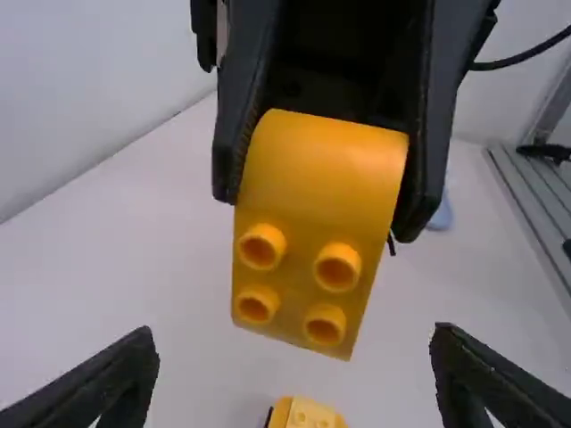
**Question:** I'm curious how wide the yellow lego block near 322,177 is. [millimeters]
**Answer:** 30mm

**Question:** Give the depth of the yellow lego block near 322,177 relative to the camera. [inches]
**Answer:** 2.6in

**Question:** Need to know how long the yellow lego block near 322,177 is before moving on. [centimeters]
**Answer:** 5.1cm

